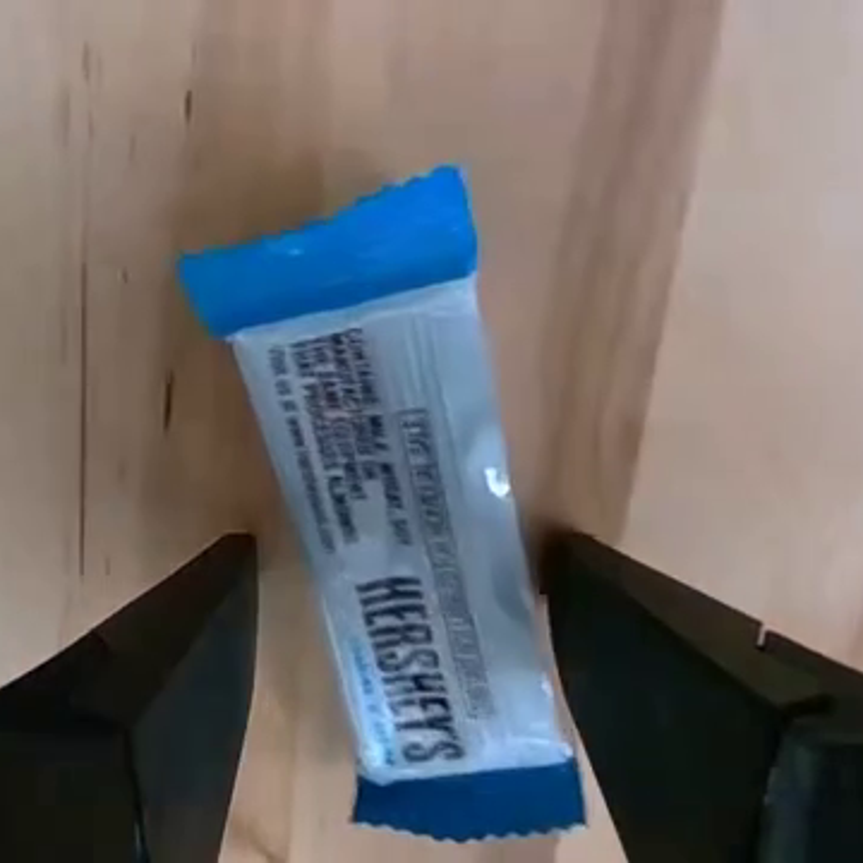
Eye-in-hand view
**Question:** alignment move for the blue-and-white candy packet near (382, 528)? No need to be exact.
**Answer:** Left 1 centimeter / up 1 centimeter.

